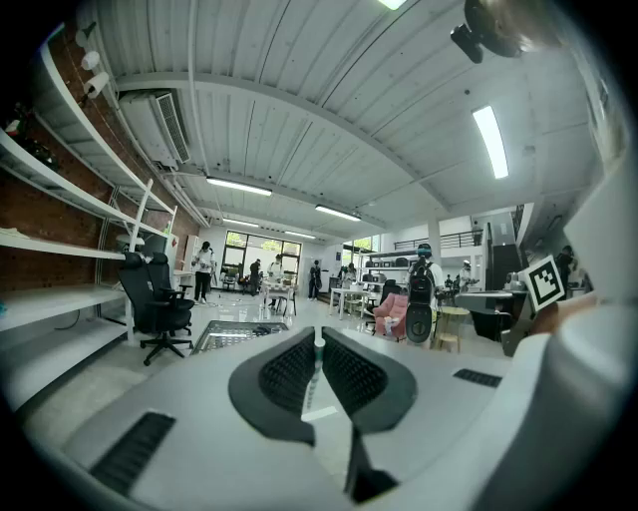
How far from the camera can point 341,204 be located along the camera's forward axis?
3644 millimetres

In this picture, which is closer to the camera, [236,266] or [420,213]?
[420,213]

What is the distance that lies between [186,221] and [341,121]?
494.3cm

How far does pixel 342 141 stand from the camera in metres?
1.775

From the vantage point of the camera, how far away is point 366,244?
18.908 ft

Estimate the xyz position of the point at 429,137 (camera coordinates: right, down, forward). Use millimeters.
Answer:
(1417, -1524, 1384)

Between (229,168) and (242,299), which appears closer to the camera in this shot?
(229,168)

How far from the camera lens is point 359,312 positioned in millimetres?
4412

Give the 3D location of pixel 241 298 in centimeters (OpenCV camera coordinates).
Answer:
(-259.2, 146.2, 464.9)

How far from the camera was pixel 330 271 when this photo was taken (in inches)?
219.72

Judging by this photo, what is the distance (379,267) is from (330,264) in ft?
6.545

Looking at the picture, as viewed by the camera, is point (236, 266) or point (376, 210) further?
point (236, 266)

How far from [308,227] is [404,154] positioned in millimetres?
3873

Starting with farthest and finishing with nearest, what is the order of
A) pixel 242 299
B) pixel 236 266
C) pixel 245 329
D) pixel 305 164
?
pixel 236 266 > pixel 242 299 > pixel 305 164 > pixel 245 329

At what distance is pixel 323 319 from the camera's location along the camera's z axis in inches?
142.63

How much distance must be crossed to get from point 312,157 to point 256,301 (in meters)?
4.363

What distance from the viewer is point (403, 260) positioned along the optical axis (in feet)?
11.599

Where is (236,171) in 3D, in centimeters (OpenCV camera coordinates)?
(-160.1, -164.5, 250.9)

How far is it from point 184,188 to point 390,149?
4667 mm

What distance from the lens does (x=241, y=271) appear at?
5.394 m

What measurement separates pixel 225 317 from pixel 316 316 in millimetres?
2222

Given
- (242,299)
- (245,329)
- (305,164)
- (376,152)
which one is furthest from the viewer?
(242,299)

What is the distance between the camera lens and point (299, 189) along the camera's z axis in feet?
10.254
